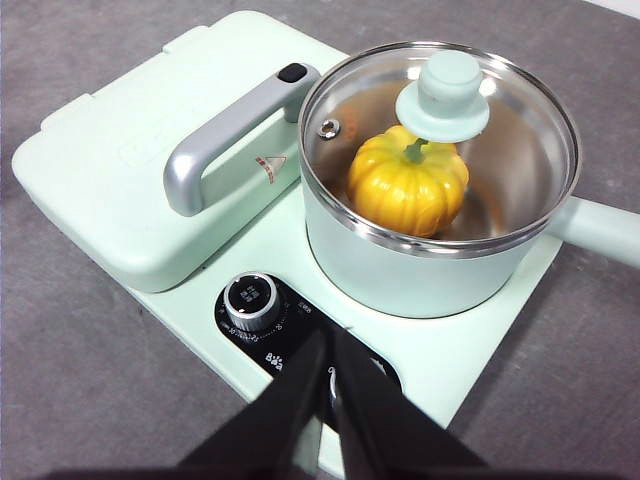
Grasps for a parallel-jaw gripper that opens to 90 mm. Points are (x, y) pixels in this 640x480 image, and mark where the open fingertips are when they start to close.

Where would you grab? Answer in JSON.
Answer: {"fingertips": [[252, 266], [259, 349]]}

